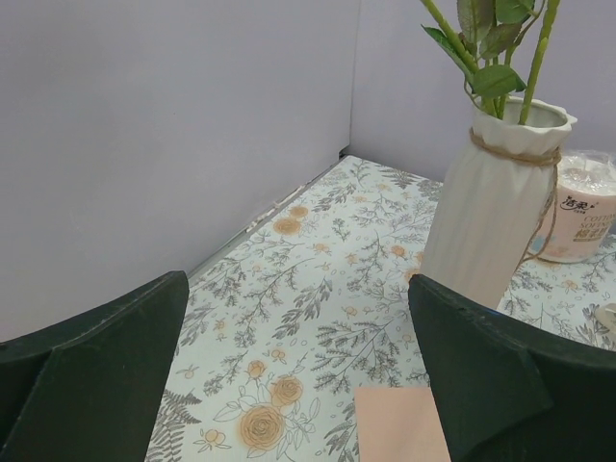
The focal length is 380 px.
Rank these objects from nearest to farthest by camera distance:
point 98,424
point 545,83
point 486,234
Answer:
point 98,424 → point 486,234 → point 545,83

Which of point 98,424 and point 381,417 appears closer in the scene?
point 98,424

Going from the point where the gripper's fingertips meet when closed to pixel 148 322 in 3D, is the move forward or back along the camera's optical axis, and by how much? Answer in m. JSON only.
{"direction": "back", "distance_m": 0.037}

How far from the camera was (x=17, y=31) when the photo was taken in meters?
0.27

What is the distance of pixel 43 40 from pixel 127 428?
1.017 feet

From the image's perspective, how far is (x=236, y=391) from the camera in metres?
0.36

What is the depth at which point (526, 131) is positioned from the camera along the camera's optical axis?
25.2 cm

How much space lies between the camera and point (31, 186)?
30.7cm

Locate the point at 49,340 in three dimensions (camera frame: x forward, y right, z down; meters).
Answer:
(0.079, -0.053, 0.022)

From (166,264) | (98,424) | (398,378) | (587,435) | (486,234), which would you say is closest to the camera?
(587,435)

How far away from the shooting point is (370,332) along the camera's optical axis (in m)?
0.41

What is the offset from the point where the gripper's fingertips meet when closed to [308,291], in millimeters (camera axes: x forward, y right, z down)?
(310, 11, 51)

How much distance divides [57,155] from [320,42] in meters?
0.42

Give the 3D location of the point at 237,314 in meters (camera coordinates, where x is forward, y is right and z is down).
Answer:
(0.432, -0.072, 0.091)

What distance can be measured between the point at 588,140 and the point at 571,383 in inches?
24.84

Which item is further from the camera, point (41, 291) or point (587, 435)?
point (41, 291)

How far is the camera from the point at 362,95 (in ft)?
2.31

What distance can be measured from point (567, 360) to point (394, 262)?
1.447 ft

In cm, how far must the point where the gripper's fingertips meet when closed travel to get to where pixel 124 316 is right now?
6.9

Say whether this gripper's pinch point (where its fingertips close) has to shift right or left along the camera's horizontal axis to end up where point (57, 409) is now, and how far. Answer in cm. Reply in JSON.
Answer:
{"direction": "left", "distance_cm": 4.5}

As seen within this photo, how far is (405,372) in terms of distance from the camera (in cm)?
37.3

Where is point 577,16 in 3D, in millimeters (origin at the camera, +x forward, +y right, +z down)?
(484, 359, -282)

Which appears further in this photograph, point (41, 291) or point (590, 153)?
point (590, 153)

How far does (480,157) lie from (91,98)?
0.33m

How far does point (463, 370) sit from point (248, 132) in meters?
0.46

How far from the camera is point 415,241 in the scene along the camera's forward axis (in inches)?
21.00

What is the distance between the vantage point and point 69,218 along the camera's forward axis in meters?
0.34
